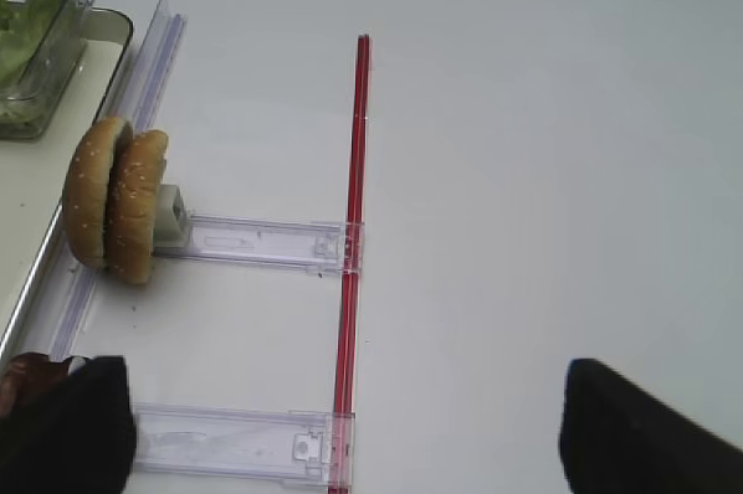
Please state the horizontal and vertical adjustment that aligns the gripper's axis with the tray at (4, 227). 22.0 cm to the left, 6.5 cm down.
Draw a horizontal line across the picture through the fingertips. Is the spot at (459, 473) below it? Yes.
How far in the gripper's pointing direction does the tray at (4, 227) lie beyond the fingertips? 27.1 cm.
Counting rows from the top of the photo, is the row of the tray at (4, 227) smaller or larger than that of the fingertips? Smaller.
